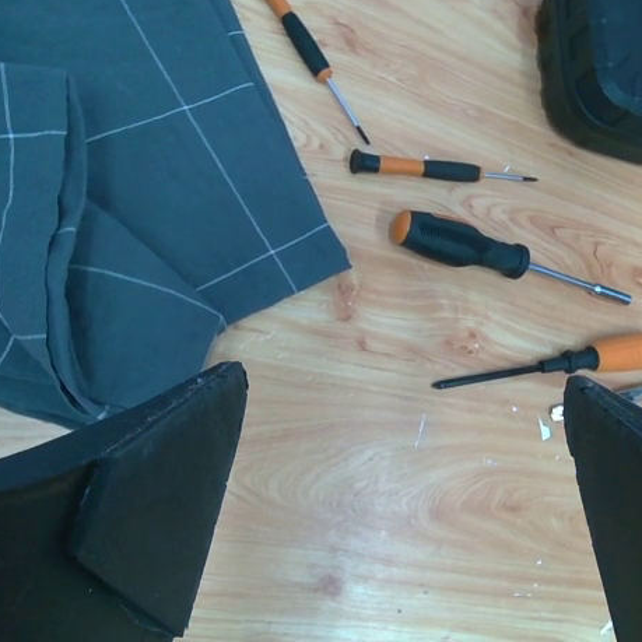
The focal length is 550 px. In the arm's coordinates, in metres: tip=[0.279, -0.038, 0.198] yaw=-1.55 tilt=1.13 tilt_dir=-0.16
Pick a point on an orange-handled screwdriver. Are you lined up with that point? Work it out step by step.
Orange-handled screwdriver: pixel (309, 53)
Where the gripper would land if it went straight down: (289, 406)
Error right in the image ≈ -0.006 m, ignoring height (the point only appears right of the landing spot because of the viewpoint)
Error up in the image ≈ 0.222 m
Image right, in the arm's axes = (cos(yaw), sin(yaw)) = (cos(-1.55), sin(-1.55)) = (0.021, -1.000)
Image up, in the arm's axes = (-sin(yaw), cos(yaw)) = (1.000, 0.021)
Move = error right × image right + error up × image up = -0.006 × (0.021, -1.000) + 0.222 × (1.000, 0.021) = (0.222, 0.011) m
New position = tip + move = (0.279, -0.038) + (0.222, 0.011) = (0.501, -0.027) m
Distance to move = √(0.222² + 0.011²) = 0.222 m
Lined up (within 0.02 m)? 0.222 ≥ 0.02, so no
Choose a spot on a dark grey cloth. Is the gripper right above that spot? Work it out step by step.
Dark grey cloth: pixel (136, 209)
Where the gripper would land if it went straight down: (289, 406)
Error right in the image ≈ -0.094 m
Error up in the image ≈ 0.102 m
Image right, in the arm's axes = (cos(yaw), sin(yaw)) = (cos(-1.55), sin(-1.55)) = (0.021, -1.000)
Image up, in the arm's axes = (-sin(yaw), cos(yaw)) = (1.000, 0.021)
Move = error right × image right + error up × image up = -0.094 × (0.021, -1.000) + 0.102 × (1.000, 0.021) = (0.100, 0.096) m
New position = tip + move = (0.279, -0.038) + (0.100, 0.096) = (0.379, 0.058) m
Distance to move = √(0.100² + 0.096²) = 0.139 m
Lined up (within 0.02 m)? 0.139 ≥ 0.02, so no
